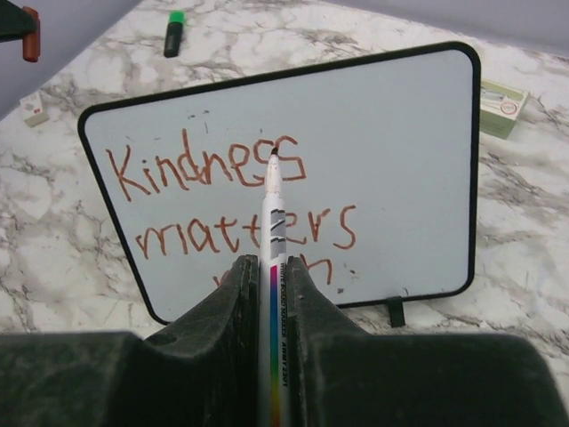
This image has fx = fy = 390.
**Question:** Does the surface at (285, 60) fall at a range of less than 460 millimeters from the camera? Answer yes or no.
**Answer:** No

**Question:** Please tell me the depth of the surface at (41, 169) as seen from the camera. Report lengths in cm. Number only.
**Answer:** 53.9

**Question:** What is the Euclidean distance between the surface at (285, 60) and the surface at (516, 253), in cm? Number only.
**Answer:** 40.5

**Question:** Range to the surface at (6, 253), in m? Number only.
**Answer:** 0.474

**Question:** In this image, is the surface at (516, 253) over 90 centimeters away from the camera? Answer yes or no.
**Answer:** No

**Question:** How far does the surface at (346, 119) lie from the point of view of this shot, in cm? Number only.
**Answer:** 28.2

